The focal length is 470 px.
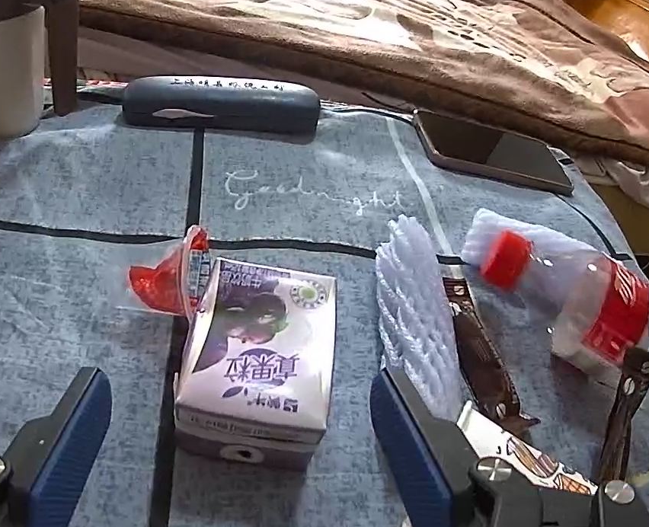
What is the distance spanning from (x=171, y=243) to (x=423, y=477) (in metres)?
0.18

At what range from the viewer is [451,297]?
0.24 metres

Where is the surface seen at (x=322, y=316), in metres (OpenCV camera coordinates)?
(-0.001, 0.020, 0.174)

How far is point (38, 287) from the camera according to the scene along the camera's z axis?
7.45 inches

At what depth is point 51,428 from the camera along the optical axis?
8.0 cm

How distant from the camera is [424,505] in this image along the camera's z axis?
0.08 meters

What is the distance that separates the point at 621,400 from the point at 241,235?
217 mm

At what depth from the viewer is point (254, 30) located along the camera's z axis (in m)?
0.61

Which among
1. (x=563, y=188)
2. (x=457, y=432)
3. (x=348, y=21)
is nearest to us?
(x=457, y=432)

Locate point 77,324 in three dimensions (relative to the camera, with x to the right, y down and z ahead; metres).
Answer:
(-0.106, 0.027, 0.183)

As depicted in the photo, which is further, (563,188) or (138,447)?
(563,188)

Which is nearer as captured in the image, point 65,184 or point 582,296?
point 582,296

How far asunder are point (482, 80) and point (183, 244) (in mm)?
721

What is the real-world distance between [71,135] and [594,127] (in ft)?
2.90

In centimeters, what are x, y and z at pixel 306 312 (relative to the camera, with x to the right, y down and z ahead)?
(-0.6, 1.8, 17.4)

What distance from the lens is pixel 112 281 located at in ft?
0.67

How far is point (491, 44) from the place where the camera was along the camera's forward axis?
1.12 meters

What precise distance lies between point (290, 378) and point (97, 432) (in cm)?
7.0

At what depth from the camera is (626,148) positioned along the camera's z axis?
0.78 m

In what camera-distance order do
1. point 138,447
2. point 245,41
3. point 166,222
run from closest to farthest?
point 138,447
point 166,222
point 245,41

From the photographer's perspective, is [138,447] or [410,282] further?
[410,282]

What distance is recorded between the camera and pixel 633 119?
0.93 metres

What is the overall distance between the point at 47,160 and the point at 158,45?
0.39 metres
